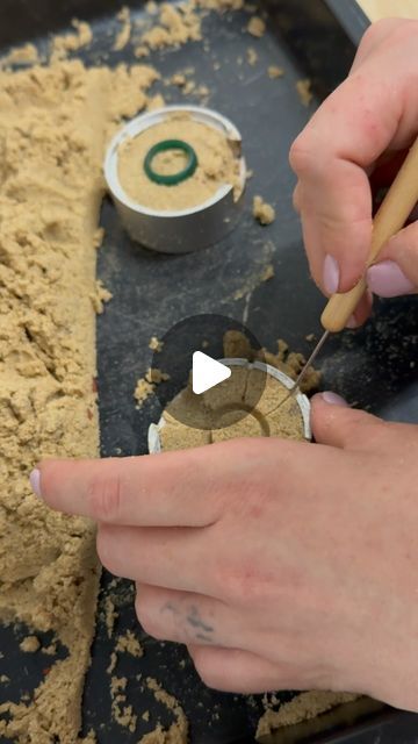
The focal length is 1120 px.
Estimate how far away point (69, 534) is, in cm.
40.6
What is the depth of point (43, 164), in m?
0.48
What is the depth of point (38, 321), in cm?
43.8
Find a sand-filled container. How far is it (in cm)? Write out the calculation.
Pixel: (233, 410)
Endpoints: (149, 429), (304, 395)
Span in pixels = sqrt((304 - 149)^2 + (429 - 395)^2) = 159 px
Actual span: about 6.0 cm
Distance = focal length * actual span / span in pixels = 1120 * 6.0 / 159 = 42.3 cm
